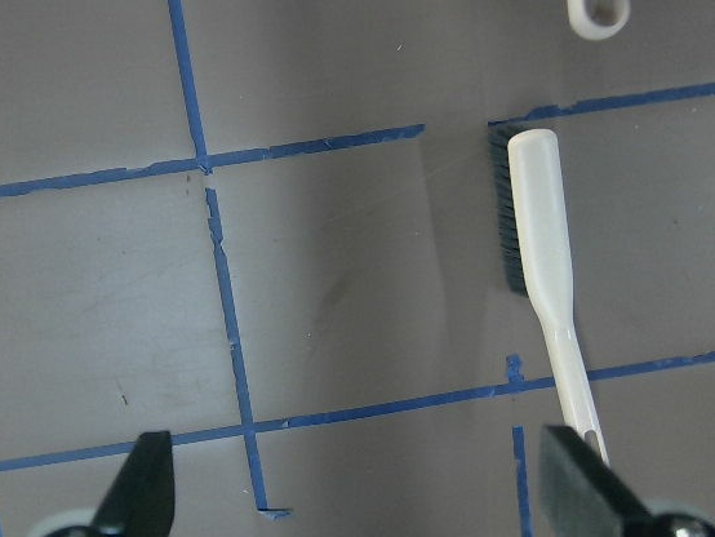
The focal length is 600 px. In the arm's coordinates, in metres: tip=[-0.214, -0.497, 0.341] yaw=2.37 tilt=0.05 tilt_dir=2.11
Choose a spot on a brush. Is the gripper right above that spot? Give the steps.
Brush: pixel (541, 227)
Where the gripper would land: (303, 246)
Gap right in the image ≈ 0.178 m
Gap up in the image ≈ 0.017 m
Image right, in the arm's axes = (cos(yaw), sin(yaw)) = (cos(2.37), sin(2.37)) = (-0.717, 0.697)
Image up, in the arm's axes = (-sin(yaw), cos(yaw)) = (-0.697, -0.717)
Move = gap right × image right + gap up × image up = 0.178 × (-0.717, 0.697) + 0.017 × (-0.697, -0.717) = (-0.139, 0.112) m
Target = tip + move = (-0.214, -0.497) + (-0.139, 0.112) = (-0.353, -0.385) m
Length of the move = √((-0.139)² + 0.112²) = 0.179 m
Lined up (within 0.02 m)? 0.179 ≥ 0.02, so no
